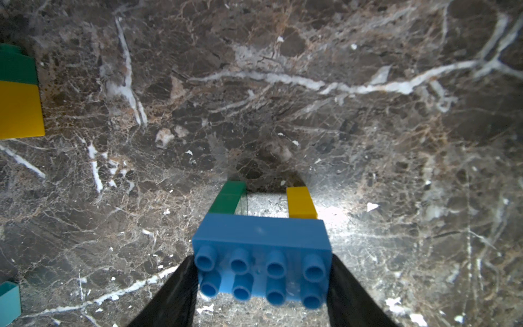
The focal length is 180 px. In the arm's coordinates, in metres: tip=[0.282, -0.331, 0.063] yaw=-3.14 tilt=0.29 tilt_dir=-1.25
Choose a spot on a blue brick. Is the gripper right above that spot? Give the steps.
Blue brick: at (265, 257)
Going straight down, the gripper lands at: (257, 262)
Gap right in the image ≈ 0.005 m
Gap up in the image ≈ 0.012 m
Image right, in the arm's axes = (cos(yaw), sin(yaw)) = (cos(-3.14), sin(-3.14)) = (-1.000, -0.002)
Image up, in the arm's axes = (-sin(yaw), cos(yaw)) = (0.002, -1.000)
Move = gap right × image right + gap up × image up = 0.005 × (-1.000, -0.002) + 0.012 × (0.002, -1.000) = (-0.005, -0.012) m
Goal = tip + move = (0.282, -0.331) + (-0.005, -0.012) = (0.277, -0.343) m
Distance to move = √((-0.005)² + (-0.012)²) = 0.013 m
Lined up (within 0.02 m)? 0.013 < 0.02, so yes
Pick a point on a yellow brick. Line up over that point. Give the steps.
Yellow brick: at (302, 209)
Going straight down, the gripper lands at: (257, 262)
Gap right in the image ≈ 0.025 m
Gap up in the image ≈ 0.019 m
Image right, in the arm's axes = (cos(yaw), sin(yaw)) = (cos(-3.14), sin(-3.14)) = (-1.000, -0.002)
Image up, in the arm's axes = (-sin(yaw), cos(yaw)) = (0.002, -1.000)
Move = gap right × image right + gap up × image up = 0.025 × (-1.000, -0.002) + 0.019 × (0.002, -1.000) = (-0.025, -0.019) m
Goal = tip + move = (0.282, -0.331) + (-0.025, -0.019) = (0.257, -0.350) m
Distance to move = √((-0.025)² + (-0.019)²) = 0.031 m
Already lined up (within 0.02 m)? 0.031 ≥ 0.02, so no
